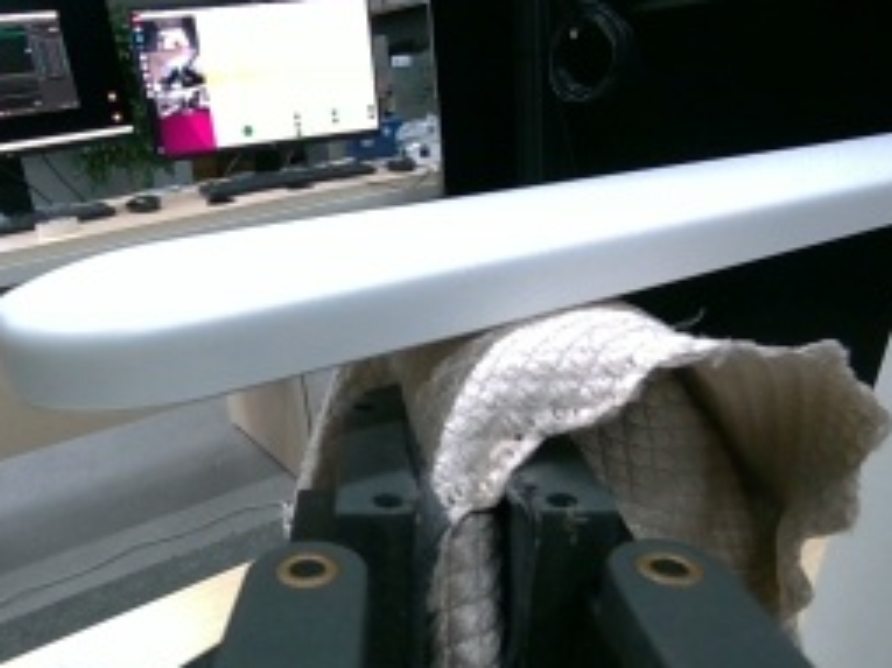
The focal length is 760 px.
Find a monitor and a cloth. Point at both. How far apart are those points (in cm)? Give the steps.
Monitor: at (253, 68), depth ~ 193.2 cm
Cloth: at (722, 428), depth ~ 12.0 cm
Difference across the image ~ 92.2 cm
Depth difference = 193.2 - 12.0 = 181.2 cm
Total distance = sqrt(difference across the image**2 + depth difference**2) = sqrt(92.2**2 + 181.2**2) = 203.3 cm
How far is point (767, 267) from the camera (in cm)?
129.5
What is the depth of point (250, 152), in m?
2.050
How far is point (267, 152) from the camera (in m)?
2.092
